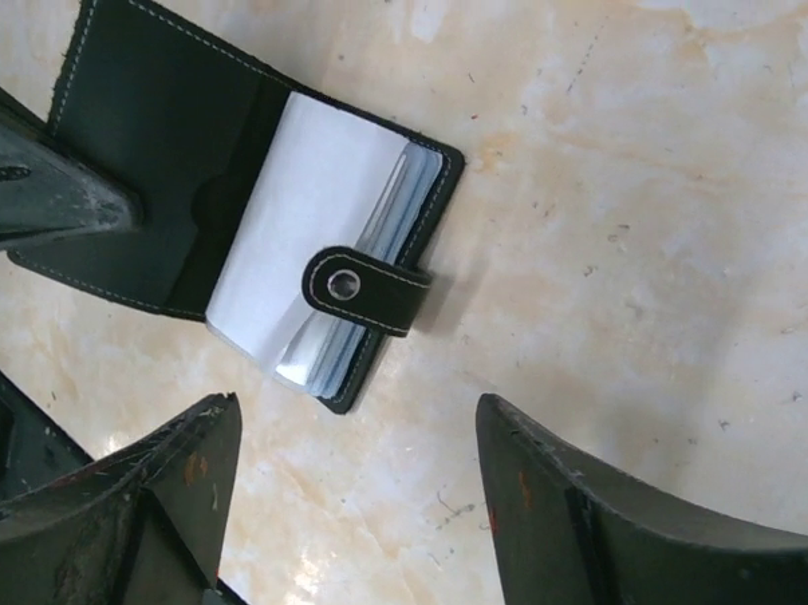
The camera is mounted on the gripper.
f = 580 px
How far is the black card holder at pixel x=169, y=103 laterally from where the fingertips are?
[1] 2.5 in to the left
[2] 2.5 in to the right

1

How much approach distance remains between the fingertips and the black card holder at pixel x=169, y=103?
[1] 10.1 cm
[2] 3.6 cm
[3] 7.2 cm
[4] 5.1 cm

1

